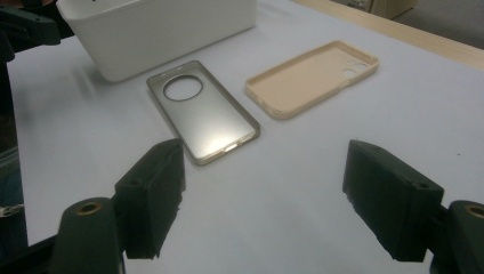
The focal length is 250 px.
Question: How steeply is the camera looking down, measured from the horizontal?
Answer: 49 deg

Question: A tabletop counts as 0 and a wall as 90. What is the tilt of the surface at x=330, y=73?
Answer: 1 deg

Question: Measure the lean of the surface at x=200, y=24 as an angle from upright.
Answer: 2 deg

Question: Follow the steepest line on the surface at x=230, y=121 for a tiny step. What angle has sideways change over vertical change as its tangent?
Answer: 90 deg

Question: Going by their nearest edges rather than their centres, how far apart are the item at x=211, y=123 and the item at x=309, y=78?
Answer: 16mm

